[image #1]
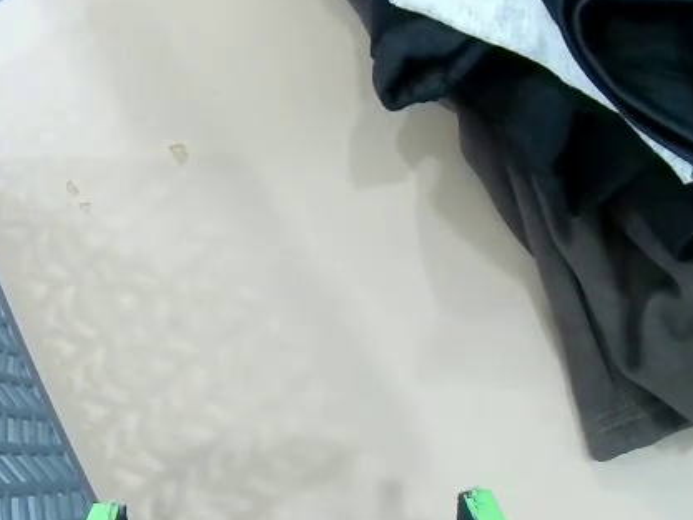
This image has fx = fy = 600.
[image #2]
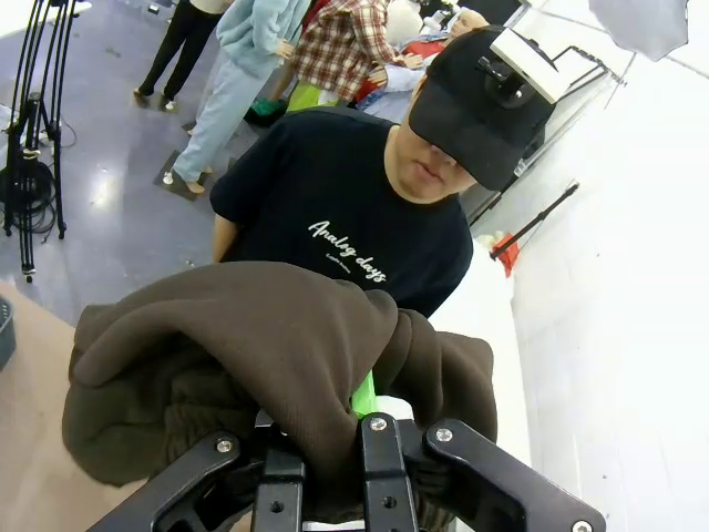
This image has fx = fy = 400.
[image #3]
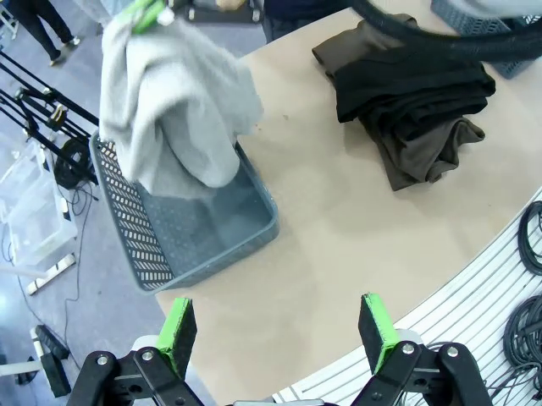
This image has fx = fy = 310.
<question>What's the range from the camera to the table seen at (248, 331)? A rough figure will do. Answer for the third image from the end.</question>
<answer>26cm</answer>
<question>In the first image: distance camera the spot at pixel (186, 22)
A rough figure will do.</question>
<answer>31cm</answer>
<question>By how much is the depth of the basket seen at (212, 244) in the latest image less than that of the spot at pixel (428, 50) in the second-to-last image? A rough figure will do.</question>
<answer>155cm</answer>
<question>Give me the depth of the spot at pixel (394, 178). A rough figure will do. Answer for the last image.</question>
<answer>49cm</answer>
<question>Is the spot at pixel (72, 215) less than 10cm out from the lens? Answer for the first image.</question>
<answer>no</answer>
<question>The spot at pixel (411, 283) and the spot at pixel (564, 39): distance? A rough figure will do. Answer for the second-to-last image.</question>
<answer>401cm</answer>
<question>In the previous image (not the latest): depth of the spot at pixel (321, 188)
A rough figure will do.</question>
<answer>60cm</answer>
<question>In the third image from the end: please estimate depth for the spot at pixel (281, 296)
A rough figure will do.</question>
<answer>26cm</answer>
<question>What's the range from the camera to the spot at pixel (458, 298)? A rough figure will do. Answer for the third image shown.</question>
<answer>56cm</answer>
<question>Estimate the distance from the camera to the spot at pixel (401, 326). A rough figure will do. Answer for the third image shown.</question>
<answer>56cm</answer>
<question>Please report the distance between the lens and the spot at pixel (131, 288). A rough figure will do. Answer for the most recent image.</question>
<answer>145cm</answer>
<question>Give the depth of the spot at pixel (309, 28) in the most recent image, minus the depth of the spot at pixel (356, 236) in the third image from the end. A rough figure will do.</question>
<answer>35cm</answer>
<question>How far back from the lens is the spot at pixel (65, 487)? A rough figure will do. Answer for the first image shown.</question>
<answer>22cm</answer>
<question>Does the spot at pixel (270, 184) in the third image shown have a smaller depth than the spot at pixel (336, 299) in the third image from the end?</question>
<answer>no</answer>
